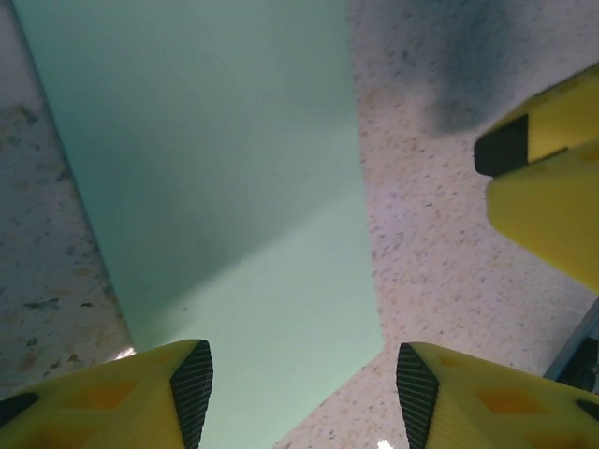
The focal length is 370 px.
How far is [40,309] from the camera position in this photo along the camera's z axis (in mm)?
86

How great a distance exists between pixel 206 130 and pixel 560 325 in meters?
0.37

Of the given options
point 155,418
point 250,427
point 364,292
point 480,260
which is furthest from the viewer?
point 480,260

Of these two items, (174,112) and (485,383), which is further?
(174,112)

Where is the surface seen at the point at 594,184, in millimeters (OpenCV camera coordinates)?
(65, -9, 79)

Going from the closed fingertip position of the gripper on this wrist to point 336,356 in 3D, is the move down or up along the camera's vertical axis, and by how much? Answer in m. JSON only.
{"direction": "down", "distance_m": 0.021}

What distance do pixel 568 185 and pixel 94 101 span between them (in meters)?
0.11

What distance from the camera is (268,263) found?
124mm

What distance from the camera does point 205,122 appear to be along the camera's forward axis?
10.3cm

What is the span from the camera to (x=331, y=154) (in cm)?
13.3

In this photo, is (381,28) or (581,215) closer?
(581,215)

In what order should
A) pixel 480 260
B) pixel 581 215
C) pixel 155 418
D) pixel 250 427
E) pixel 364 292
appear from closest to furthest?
pixel 155 418 < pixel 581 215 < pixel 250 427 < pixel 364 292 < pixel 480 260

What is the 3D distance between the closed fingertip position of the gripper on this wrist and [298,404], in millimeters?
62

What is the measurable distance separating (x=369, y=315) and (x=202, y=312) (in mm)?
79

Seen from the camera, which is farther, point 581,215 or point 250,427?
point 250,427

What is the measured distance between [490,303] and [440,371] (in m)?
0.19

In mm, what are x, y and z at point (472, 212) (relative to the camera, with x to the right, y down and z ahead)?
(96, -6, 201)

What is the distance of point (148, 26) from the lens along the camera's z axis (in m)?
0.09

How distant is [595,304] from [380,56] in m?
0.42

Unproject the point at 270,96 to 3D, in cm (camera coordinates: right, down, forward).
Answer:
(-0.9, -4.0, 11.4)

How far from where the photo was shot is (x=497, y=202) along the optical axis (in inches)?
4.07

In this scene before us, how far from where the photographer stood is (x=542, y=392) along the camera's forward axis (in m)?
0.06

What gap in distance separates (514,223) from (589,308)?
38.8 centimetres

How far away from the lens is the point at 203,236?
0.11 meters

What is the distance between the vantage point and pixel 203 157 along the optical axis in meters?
0.10

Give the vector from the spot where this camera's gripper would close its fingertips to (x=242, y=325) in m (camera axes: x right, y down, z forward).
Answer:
(-0.020, -0.001, 0.028)

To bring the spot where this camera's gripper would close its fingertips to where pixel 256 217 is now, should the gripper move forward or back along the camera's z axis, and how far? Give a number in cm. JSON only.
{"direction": "forward", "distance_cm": 2.5}
